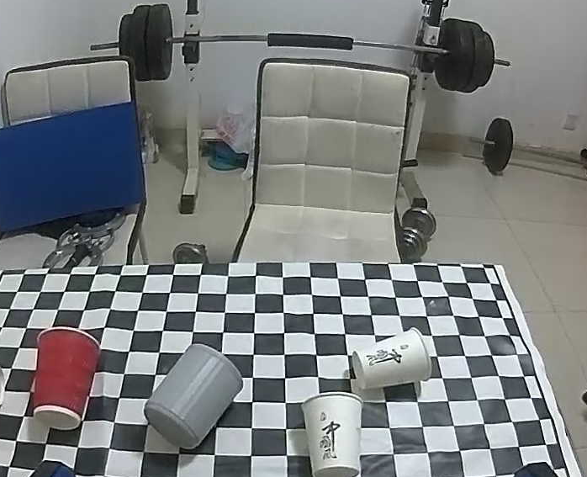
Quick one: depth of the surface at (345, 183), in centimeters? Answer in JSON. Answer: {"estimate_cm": 147.4}
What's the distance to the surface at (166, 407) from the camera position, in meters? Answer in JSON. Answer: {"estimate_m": 0.547}
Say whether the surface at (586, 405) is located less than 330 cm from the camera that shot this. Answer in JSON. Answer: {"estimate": true}
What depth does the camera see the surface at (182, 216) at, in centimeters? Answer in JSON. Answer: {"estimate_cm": 216.5}
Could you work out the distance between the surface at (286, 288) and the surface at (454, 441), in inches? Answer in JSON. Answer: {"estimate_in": 13.7}
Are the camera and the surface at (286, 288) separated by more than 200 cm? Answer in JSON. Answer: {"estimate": false}
